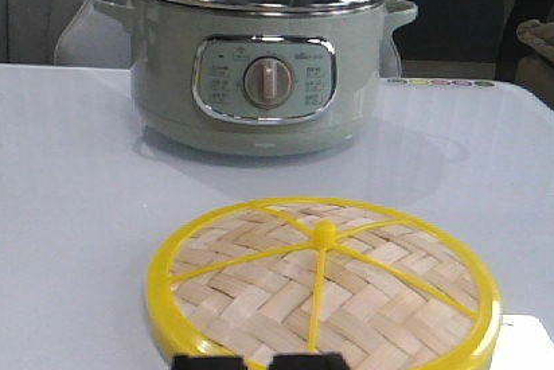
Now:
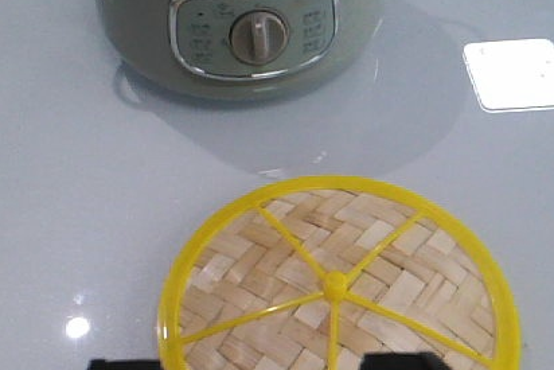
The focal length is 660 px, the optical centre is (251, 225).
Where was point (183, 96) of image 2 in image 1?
[194, 156]
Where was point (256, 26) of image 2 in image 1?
[266, 70]
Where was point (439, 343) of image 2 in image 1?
[422, 291]
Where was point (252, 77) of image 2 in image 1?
[258, 121]
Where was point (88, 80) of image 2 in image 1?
[111, 142]
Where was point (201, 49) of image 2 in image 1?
[218, 89]
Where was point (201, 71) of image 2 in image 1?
[215, 113]
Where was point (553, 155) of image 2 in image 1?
[528, 213]
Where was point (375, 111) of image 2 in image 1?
[366, 177]
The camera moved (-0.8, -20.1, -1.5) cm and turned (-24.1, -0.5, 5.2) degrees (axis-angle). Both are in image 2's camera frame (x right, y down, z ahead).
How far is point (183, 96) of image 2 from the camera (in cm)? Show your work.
In image 1: (194, 156)
Lens distortion: small
Without the rotation = (194, 156) rotated by (24.1, 0.5, -5.2) degrees = (171, -150)
Parallax in y = -150 - 96 = -246 px
Pixels from centre = -150 - 225 = -375 px
Depth = (focal length * move down - pixels from centre * move ahead) / parallax = (660 * (-20.1) - (-375) * (-1.5)) / (-246) = (-13266 - 562.5) / (-246) = -13828.5 / (-246) = 56.2 cm
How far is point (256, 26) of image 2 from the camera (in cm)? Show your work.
In image 1: (266, 70)
Lens distortion: small
Without the rotation = (266, 70) rotated by (24.1, 0.5, -5.2) degrees = (244, -279)
Parallax in y = -279 - 26 = -305 px
Pixels from centre = -279 - 225 = -504 px
Depth = (focal length * move down - pixels from centre * move ahead) / parallax = (660 * (-20.1) - (-504) * (-1.5)) / (-305) = (-13266 - 756) / (-305) = -14022 / (-305) = 46.0 cm
